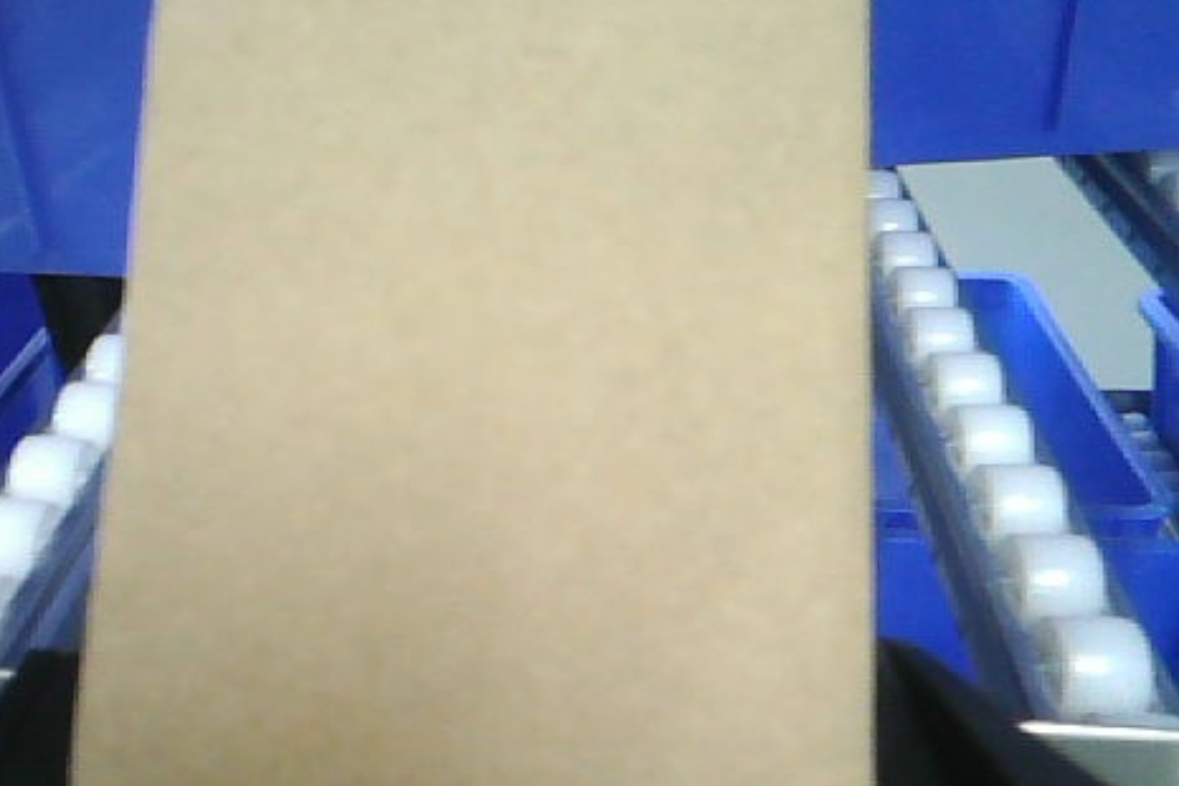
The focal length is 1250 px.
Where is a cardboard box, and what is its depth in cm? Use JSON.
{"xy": [505, 429], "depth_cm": 8.4}
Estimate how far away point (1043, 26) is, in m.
0.55
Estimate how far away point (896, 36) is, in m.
0.56
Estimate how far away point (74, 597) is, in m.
0.41
